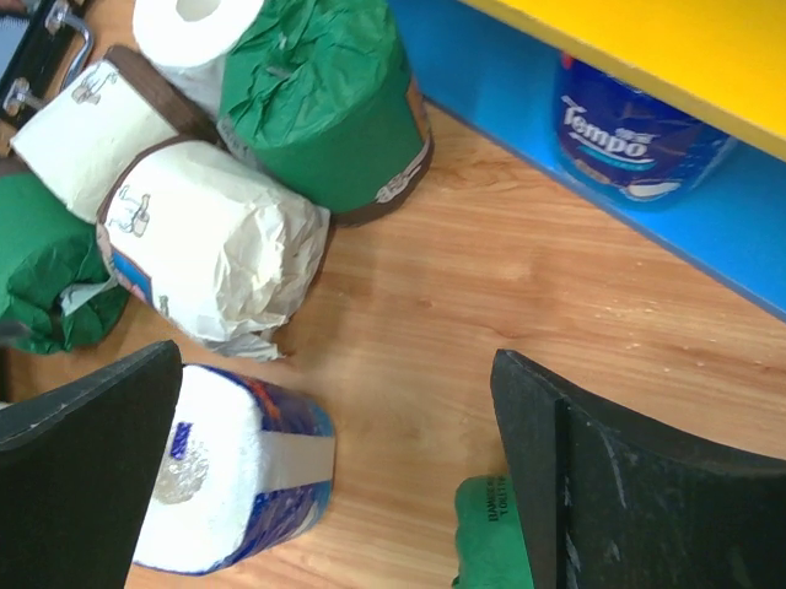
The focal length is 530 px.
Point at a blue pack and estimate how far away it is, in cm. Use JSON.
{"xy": [644, 150], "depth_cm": 27.8}
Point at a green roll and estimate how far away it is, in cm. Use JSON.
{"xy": [322, 109], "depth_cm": 29.8}
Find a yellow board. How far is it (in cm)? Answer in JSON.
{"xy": [763, 64], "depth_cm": 21.6}
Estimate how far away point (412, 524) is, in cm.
33.8
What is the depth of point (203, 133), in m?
0.400
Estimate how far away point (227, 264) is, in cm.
30.3
